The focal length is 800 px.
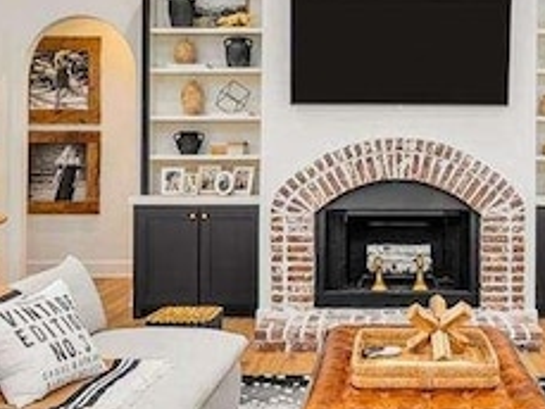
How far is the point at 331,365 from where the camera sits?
298 centimetres

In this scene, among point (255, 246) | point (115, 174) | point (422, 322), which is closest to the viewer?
point (422, 322)

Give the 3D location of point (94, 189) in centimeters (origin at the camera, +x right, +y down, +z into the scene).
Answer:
(-165, -15, 819)

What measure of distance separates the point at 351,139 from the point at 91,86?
12.3ft

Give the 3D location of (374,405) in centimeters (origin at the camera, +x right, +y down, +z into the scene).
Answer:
(33, 64, 253)

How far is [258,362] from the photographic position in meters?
4.67

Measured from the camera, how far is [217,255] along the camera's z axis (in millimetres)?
5910

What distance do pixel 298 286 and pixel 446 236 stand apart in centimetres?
108

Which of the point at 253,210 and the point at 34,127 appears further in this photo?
the point at 34,127

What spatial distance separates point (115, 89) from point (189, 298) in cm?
294

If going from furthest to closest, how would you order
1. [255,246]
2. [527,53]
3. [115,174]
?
[115,174], [255,246], [527,53]

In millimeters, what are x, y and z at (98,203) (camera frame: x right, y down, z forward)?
(-1603, -11, 8193)

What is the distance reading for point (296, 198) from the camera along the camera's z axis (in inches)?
206

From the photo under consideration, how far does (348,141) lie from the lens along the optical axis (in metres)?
5.19

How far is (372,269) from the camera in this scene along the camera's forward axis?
545 centimetres

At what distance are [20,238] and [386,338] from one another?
4.03 metres

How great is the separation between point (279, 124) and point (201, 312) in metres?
1.47

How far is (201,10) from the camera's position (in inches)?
249

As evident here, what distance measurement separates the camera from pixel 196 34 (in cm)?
627

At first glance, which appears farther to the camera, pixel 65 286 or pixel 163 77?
pixel 163 77

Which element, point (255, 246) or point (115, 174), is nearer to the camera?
point (255, 246)

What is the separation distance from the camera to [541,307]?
5506 mm

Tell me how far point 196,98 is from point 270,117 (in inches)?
44.2
